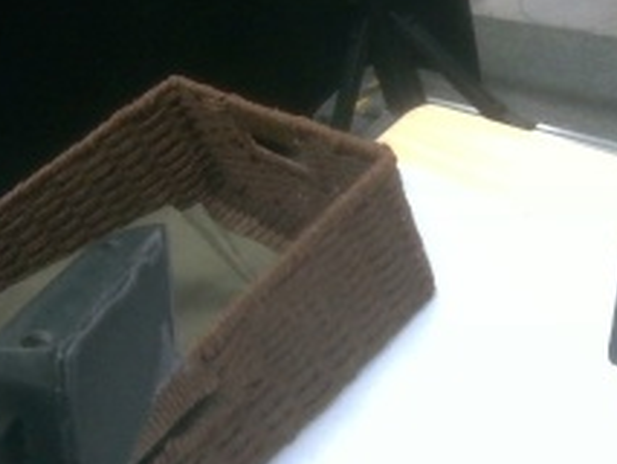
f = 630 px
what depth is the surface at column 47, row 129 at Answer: 116.2 cm
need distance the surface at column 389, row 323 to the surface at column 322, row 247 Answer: 9.3 cm
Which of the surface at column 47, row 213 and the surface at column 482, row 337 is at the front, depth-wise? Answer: the surface at column 482, row 337
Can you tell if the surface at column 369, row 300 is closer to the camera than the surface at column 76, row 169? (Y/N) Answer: Y
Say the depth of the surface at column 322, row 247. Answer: 33.6 cm
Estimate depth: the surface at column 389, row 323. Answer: 40.0 cm
